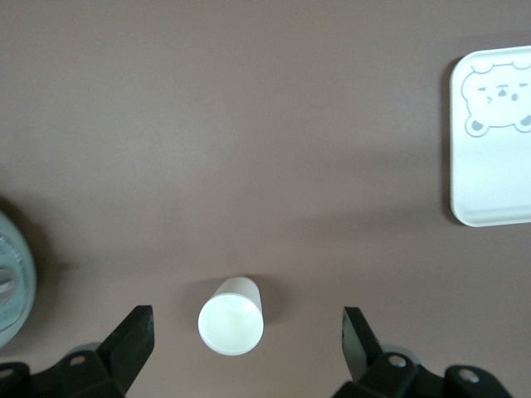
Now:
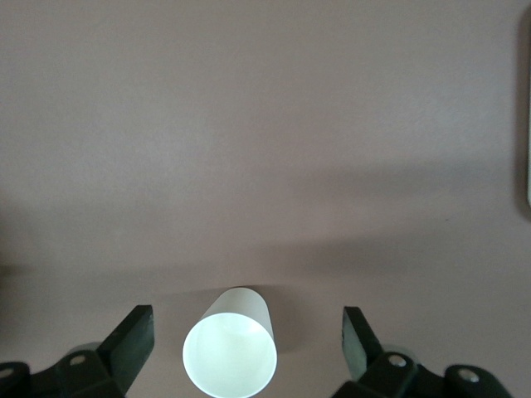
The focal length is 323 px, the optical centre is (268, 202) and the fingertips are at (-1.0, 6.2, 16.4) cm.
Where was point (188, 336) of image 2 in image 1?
[201, 312]
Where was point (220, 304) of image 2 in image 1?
[224, 288]
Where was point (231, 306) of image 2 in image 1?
[231, 289]
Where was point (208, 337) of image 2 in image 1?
[215, 312]
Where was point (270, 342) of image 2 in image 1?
[260, 316]
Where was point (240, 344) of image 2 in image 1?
[238, 317]
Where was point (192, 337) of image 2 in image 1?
[204, 311]
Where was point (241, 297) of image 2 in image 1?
[239, 283]
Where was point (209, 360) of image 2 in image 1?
[216, 328]
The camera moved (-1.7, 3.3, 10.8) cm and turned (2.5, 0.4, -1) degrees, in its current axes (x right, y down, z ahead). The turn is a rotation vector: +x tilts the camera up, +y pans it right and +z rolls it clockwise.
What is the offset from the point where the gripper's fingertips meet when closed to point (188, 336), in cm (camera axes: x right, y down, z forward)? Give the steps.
Same point in image 1: (201, 312)
Lens distortion: small, but there's too little parallax to triangulate reliably
Estimated depth: about 26.4 cm
Right of the camera = (x - centre x) * depth / focal length = (188 - 268) * 26.4 / 323 = -6.5 cm
Down from the camera = (y - centre y) * depth / focal length = (336 - 202) * 26.4 / 323 = 11.0 cm
Offset = (right, down, depth) - fingertips = (-6.5, 11.0, 26.4) - (-1.0, 6.2, 16.4) = (-5.5, 4.8, 10.0) cm
Between the fingers? no
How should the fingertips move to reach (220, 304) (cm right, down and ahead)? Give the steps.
Same point in image 1: (224, 288)
Lens distortion: small
With the camera's turn undone = (224, 288) rotated by (-2.5, -0.4, 1) degrees = (219, 303)
Shift in x = 219 - 220 = -1 px, too small to triangulate
Estimated depth: about 28.5 cm
Right of the camera = (x - centre x) * depth / focal length = (220 - 268) * 28.5 / 323 = -4.2 cm
Down from the camera = (y - centre y) * depth / focal length = (304 - 202) * 28.5 / 323 = 9.0 cm
Offset = (right, down, depth) - fingertips = (-4.2, 9.0, 28.5) - (-1.0, 6.2, 16.4) = (-3.2, 2.8, 12.1) cm
Between the fingers? no
